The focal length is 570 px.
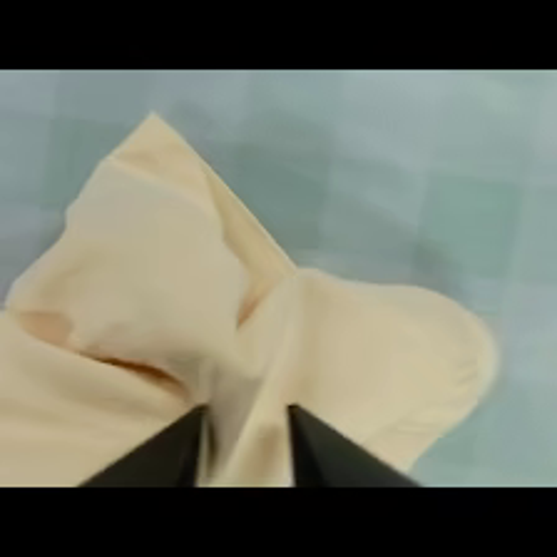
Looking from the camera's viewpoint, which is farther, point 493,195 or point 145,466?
point 493,195

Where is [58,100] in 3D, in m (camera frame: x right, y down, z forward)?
(-0.081, -0.092, 0.252)

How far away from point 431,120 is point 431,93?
12 mm

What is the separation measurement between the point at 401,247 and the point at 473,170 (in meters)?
0.045

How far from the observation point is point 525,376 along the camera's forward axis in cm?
24.6

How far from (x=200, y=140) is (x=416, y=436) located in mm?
154

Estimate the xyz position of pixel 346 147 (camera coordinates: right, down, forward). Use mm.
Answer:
(46, -70, 248)

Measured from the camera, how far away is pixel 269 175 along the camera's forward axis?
0.249m

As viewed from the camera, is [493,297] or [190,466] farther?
[493,297]

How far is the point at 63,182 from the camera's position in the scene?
0.248m

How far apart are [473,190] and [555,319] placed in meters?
0.066

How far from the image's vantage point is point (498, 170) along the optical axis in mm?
244

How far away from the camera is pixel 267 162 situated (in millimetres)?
249

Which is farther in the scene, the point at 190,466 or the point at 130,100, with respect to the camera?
the point at 130,100

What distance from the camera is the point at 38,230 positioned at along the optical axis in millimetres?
247

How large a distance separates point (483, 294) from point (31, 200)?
20.0 cm

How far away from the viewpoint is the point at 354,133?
0.248 meters

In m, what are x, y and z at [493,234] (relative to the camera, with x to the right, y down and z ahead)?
(0.108, -0.032, 0.246)

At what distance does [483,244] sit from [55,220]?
18.5 centimetres

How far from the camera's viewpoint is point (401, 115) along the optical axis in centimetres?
24.7

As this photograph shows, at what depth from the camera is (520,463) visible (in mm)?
246
